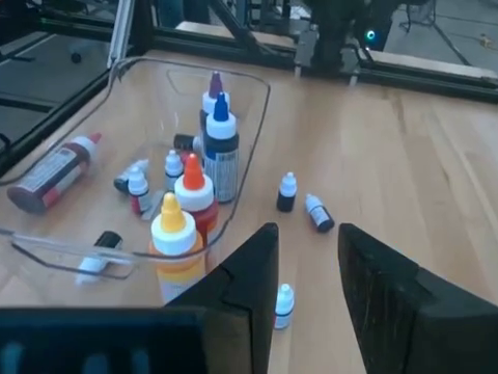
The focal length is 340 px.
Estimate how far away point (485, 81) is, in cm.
66.9
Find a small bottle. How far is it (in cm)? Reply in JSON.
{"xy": [316, 209], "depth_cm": 35.0}
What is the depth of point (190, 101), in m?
0.520
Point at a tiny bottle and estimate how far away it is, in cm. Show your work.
Position in the image: (139, 187)
Edges: (136, 168), (142, 212)
Size in pixels = sqrt((142 - 136)^2 + (212 - 168)^2) = 44 px
Actual size: about 4.5 cm
Depth = focal length * actual size / size in pixels = 340 * 4.5 / 44 = 34.8 cm
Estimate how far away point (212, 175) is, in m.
0.328
